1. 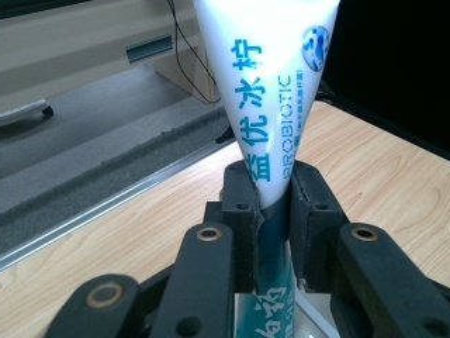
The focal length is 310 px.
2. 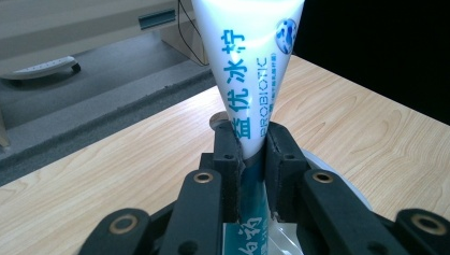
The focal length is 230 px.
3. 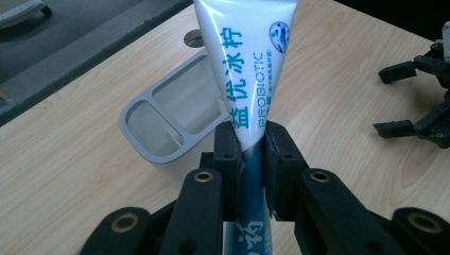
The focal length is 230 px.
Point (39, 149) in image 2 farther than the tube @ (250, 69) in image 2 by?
~101.0 cm

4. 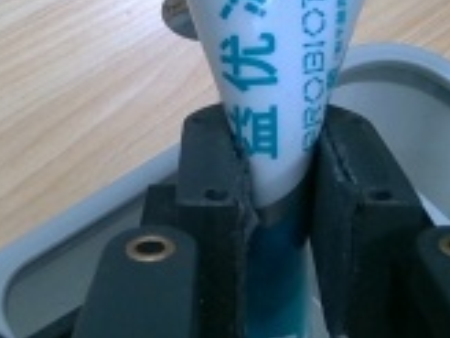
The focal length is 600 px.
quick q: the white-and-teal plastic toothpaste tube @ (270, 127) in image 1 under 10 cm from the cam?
yes

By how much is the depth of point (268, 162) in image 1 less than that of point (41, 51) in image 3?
123.2 cm

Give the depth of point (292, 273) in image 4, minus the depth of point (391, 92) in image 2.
-101.1 cm

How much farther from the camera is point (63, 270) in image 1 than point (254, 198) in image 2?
21.6 cm

